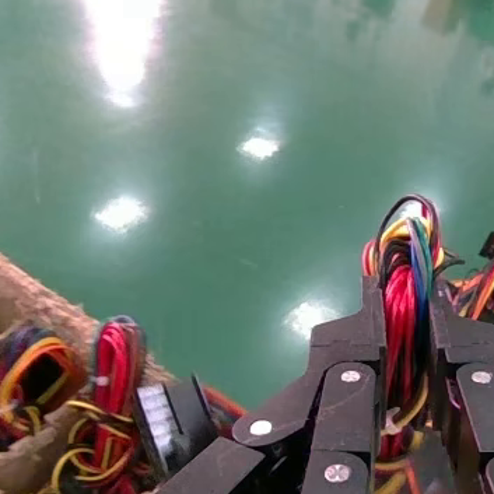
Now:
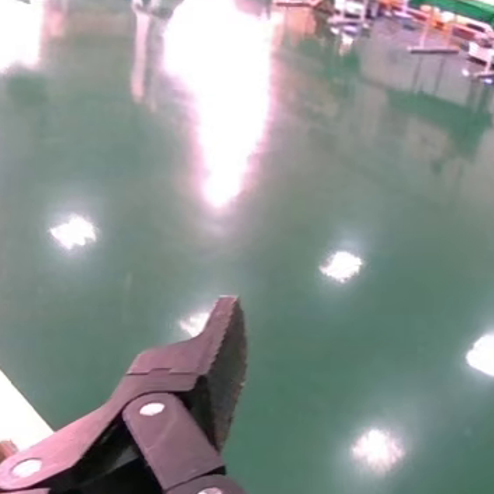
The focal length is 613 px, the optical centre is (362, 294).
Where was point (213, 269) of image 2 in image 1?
[126, 142]
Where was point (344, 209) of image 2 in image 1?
[258, 74]
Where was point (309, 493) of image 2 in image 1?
[247, 344]
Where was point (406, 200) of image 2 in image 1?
[321, 64]
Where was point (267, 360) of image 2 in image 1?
[193, 227]
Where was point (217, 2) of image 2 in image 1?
out of view
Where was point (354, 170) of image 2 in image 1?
[265, 33]
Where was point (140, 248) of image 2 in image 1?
[44, 124]
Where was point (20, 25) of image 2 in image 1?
out of view
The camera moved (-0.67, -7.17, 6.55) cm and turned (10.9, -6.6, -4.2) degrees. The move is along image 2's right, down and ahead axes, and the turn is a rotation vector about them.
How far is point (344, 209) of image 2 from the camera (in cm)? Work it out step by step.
In image 1: (258, 74)
Lens distortion: small
Without the rotation = (258, 74) rotated by (-10.9, 6.6, 4.2) degrees = (344, 196)
Shift in y = 196 - 209 = -13 px
Pixels from centre = 196 - 294 = -98 px
Depth = (focal length * move down - pixels from centre * move ahead) / shift = (613 * (-7.17) - (-98) * 6.55) / (-13) = (-4395.21 - (-641.9)) / (-13) = -3753.31 / (-13) = 288.7 cm
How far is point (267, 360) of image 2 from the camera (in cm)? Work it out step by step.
In image 1: (193, 227)
Lens distortion: small
Without the rotation = (193, 227) rotated by (-10.9, 6.6, 4.2) degrees = (269, 335)
Shift in y = 335 - 360 = -25 px
Pixels from centre = 335 - 294 = 41 px
Depth = (focal length * move down - pixels from centre * move ahead) / shift = (613 * (-7.17) - 41 * 6.55) / (-25) = (-4395.21 - 268.55) / (-25) = -4663.76 / (-25) = 186.6 cm
